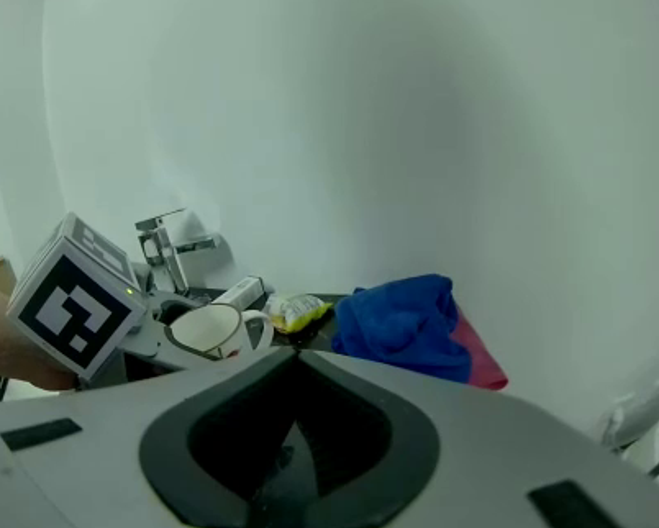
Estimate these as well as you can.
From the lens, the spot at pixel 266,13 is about 9.7 inches away.
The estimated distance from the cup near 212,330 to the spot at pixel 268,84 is 13.2 inches.
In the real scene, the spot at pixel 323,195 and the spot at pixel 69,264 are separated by 12.3 inches, point to point.
